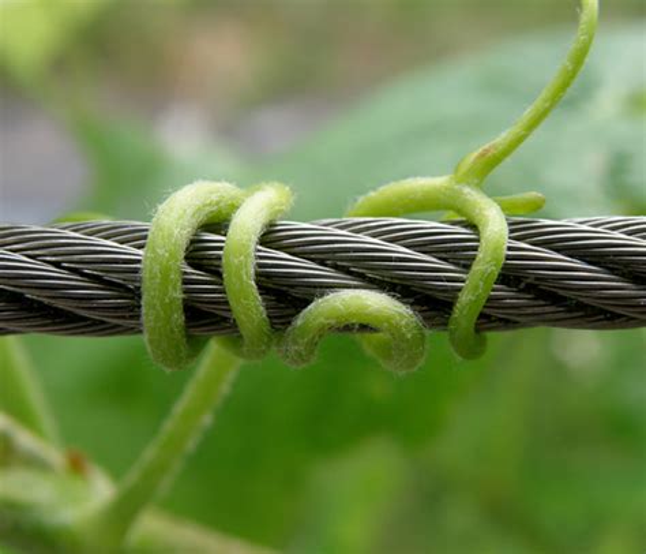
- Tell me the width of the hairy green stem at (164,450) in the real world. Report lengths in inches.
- 0.1 inches
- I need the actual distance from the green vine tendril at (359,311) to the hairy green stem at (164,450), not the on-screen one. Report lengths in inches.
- 1.2 inches
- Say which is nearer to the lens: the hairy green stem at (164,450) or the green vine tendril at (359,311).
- the green vine tendril
